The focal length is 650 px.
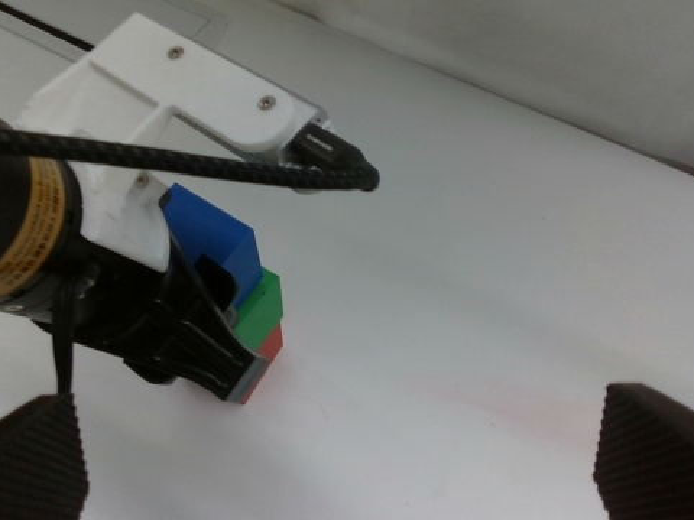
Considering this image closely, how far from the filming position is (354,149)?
20.5cm

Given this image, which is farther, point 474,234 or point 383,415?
point 474,234

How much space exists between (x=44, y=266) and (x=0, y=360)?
0.291 m

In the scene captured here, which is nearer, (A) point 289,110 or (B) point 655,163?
(A) point 289,110

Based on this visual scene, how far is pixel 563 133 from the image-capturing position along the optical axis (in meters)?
0.576

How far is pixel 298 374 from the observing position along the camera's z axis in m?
0.451

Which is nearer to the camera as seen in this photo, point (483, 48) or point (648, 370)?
point (648, 370)

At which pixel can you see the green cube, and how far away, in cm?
(269,301), 38.5 cm

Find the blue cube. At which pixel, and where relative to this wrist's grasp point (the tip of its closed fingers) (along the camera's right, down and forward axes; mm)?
[214,237], offset (-69, -43, 207)

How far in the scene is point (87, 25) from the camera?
0.602 meters

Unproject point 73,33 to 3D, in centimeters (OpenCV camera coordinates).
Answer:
(-25.2, -20.8, 59.6)

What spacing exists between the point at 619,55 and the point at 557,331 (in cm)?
22.6

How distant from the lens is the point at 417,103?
1.933 feet

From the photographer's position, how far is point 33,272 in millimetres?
197

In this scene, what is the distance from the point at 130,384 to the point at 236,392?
16.7 cm

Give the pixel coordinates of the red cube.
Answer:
(269,347)

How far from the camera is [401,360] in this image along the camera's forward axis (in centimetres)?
46.0

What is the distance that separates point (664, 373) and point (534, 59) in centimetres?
27.3

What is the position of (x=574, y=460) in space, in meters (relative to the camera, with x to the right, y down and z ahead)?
(0.147, 0.130, 0.432)

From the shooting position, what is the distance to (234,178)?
0.589ft
